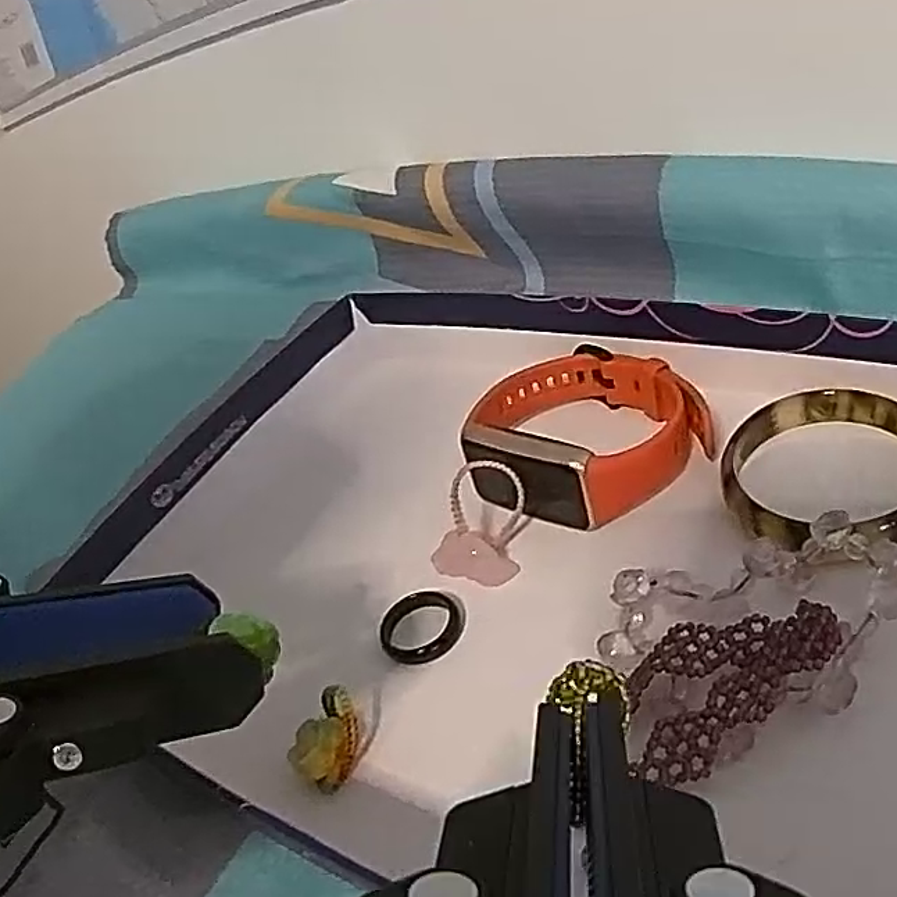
For a 1 inch opening, is the orange watch @ (575, 488) narrow enough? Write 1 for yes and 0 for no. Answer: 0
The small green charm @ (252, 632) from the orange watch @ (575, 488), distance in inches? Answer: About 3.9 inches
Estimate depth: the small green charm @ (252, 632). [inches] Answer: About 6.0 inches
